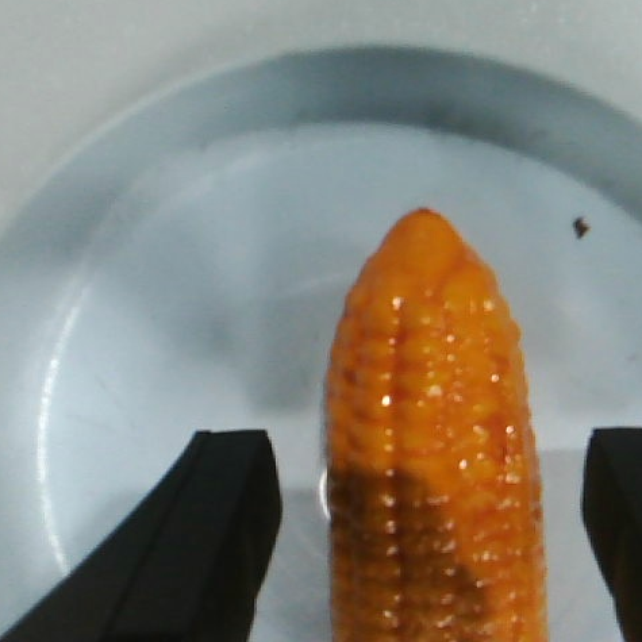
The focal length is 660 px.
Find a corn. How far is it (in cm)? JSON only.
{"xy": [435, 494], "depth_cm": 11.2}
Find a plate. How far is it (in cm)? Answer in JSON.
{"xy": [168, 284], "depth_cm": 14.1}
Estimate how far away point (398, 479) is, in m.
0.113
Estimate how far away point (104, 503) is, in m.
0.150
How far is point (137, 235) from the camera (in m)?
0.139
